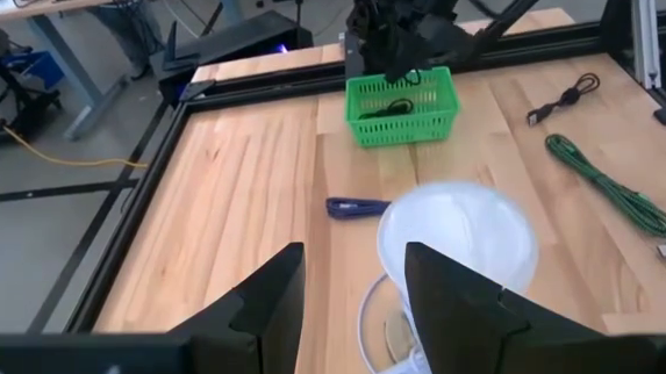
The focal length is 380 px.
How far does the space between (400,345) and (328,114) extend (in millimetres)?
396

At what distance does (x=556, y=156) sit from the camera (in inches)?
18.89

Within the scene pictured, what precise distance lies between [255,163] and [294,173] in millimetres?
73

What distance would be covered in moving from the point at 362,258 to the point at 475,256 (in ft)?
0.723

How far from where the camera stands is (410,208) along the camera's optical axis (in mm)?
245

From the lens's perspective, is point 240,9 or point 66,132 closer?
point 240,9

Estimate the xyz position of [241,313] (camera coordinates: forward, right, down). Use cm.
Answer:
(6.4, -1.6, 2.2)

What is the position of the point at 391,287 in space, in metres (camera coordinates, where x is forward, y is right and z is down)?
(0.392, 0.060, 0.105)

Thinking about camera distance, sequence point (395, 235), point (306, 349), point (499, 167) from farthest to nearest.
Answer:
1. point (499, 167)
2. point (306, 349)
3. point (395, 235)

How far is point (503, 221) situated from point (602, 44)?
563mm

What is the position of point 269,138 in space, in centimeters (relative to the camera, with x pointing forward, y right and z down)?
(61.1, -10.4, -7.8)

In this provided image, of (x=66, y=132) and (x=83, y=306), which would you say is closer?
(x=83, y=306)

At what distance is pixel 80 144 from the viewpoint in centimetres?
234.8

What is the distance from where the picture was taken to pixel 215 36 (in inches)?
53.74

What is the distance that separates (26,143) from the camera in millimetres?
2434

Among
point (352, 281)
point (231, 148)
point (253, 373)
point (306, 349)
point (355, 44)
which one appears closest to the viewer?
point (253, 373)

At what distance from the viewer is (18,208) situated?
2009mm

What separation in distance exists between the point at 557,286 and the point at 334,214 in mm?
246

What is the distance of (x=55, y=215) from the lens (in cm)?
191.6

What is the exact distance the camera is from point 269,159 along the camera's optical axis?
1.881 ft

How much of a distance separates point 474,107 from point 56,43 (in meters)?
2.694

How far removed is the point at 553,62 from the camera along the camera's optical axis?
24.57 inches

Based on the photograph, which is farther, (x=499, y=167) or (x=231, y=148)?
(x=231, y=148)
